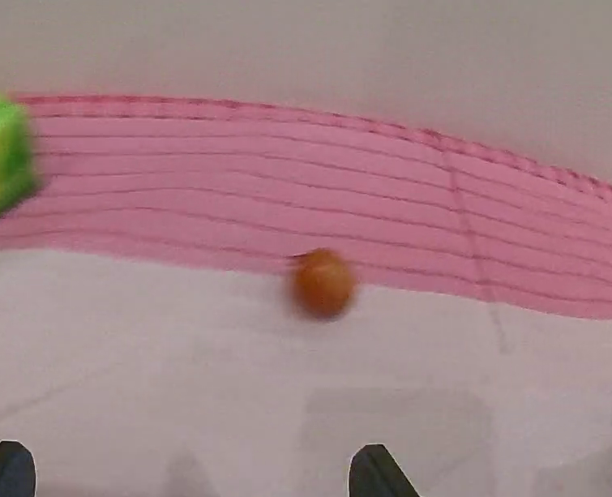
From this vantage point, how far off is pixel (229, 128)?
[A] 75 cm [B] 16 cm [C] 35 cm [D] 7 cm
C

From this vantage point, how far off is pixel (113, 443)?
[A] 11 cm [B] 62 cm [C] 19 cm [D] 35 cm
C

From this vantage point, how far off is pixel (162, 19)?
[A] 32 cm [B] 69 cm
A

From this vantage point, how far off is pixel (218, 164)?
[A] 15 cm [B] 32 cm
B

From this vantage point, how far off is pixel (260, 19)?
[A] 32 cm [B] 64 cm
A

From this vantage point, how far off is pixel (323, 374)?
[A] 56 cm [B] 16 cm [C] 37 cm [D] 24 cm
D

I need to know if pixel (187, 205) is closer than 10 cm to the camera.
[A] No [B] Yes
A

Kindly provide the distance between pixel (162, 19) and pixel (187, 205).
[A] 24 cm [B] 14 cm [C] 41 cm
B

